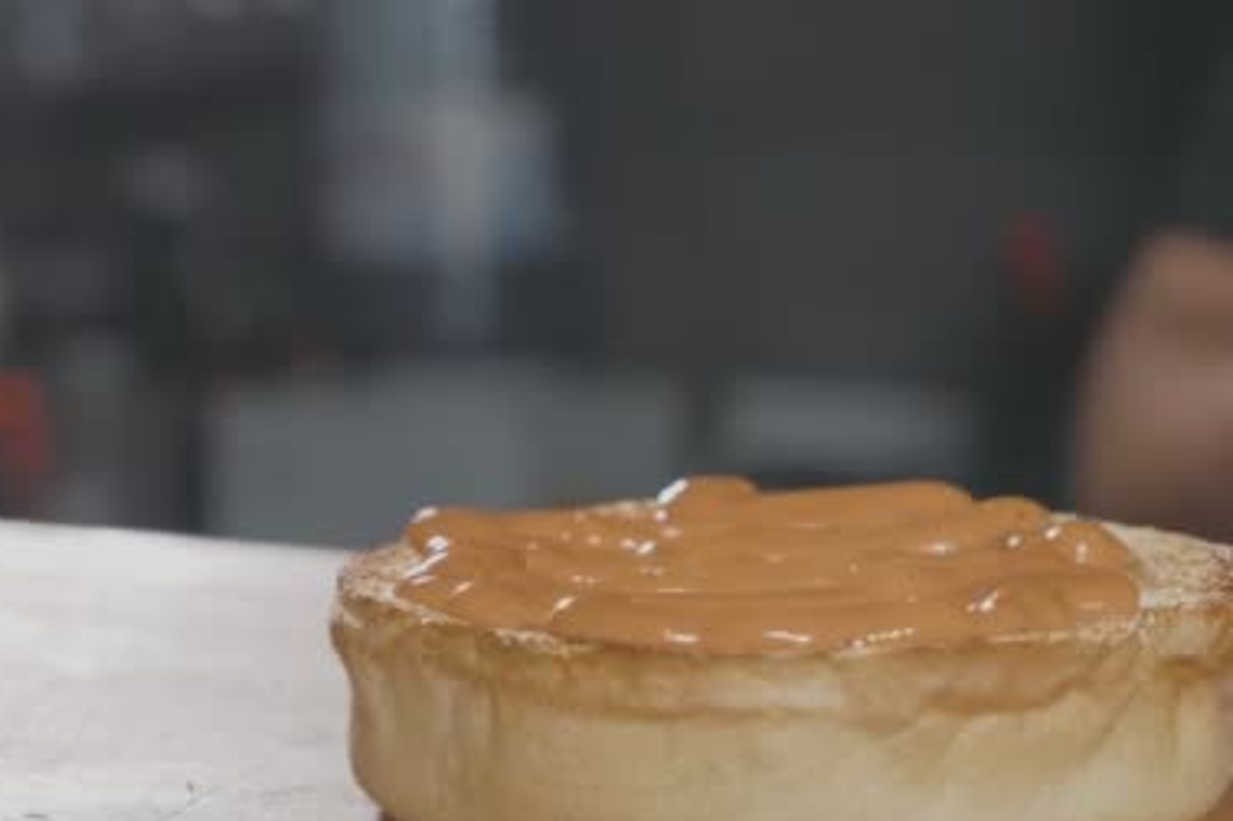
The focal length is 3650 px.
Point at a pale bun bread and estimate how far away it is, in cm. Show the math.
Location: (802, 737)
Opposite edges: (358, 750), (1215, 724)
Size in the image = sqrt((1215 - 358)**2 + (750 - 724)**2) = 857 px
True size ~ 10.5 cm
Depth = focal length * true size / size in the image = 3650 * 10.5 / 857 = 44.7 cm
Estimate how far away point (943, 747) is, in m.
0.445
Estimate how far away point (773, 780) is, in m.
0.443
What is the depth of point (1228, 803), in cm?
47.2
